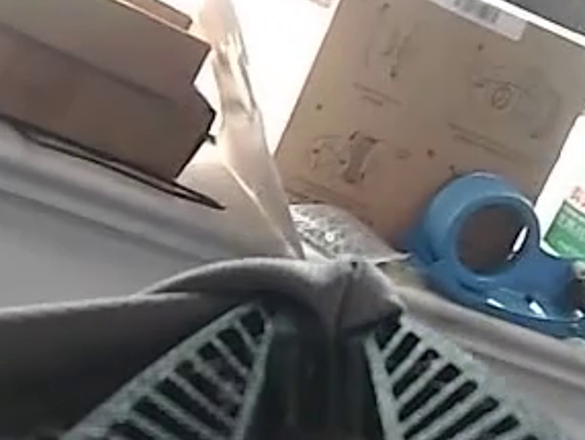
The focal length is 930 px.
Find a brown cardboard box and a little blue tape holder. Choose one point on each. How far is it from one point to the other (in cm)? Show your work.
Brown cardboard box: pixel (436, 82), depth ~ 78.1 cm
Little blue tape holder: pixel (526, 291), depth ~ 76.7 cm
Gap in the image plane ~ 18.8 cm
Depth gap = 78.1 - 76.7 = 1.4 cm
Straight-line distance = sqrt(gap in the image plane**2 + depth gap**2) = sqrt(18.8**2 + 1.4**2) = 18.9 cm
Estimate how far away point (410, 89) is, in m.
0.780
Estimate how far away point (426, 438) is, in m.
0.100
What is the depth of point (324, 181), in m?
0.787
